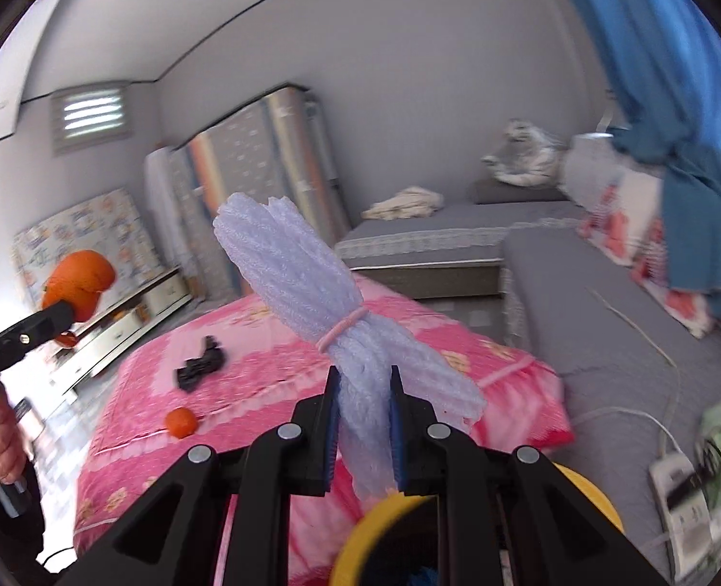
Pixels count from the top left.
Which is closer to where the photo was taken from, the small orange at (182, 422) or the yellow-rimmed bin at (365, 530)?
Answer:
the yellow-rimmed bin
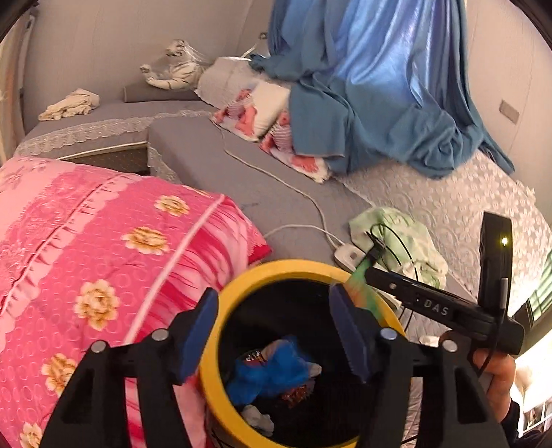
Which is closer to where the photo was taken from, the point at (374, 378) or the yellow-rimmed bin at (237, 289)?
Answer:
the point at (374, 378)
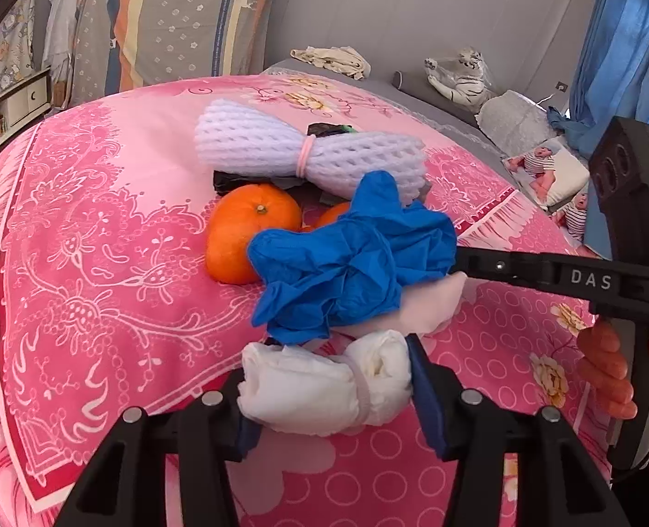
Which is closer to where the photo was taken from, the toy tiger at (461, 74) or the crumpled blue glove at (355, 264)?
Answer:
the crumpled blue glove
